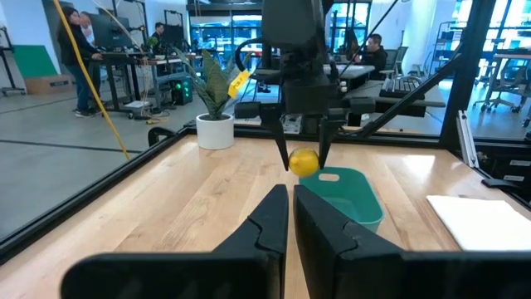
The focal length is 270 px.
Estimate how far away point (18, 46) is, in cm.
463.9
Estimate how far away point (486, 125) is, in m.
3.402
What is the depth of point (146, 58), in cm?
377.2
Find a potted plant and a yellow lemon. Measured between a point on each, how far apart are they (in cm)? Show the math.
Potted plant: pixel (214, 123), depth ~ 65.6 cm
Yellow lemon: pixel (303, 157), depth ~ 36.4 cm
Gap in the image plane ~ 19.4 cm
Depth gap = 65.6 - 36.4 = 29.2 cm
Distance = sqrt(gap in the image plane**2 + depth gap**2) = sqrt(19.4**2 + 29.2**2) = 35.1 cm
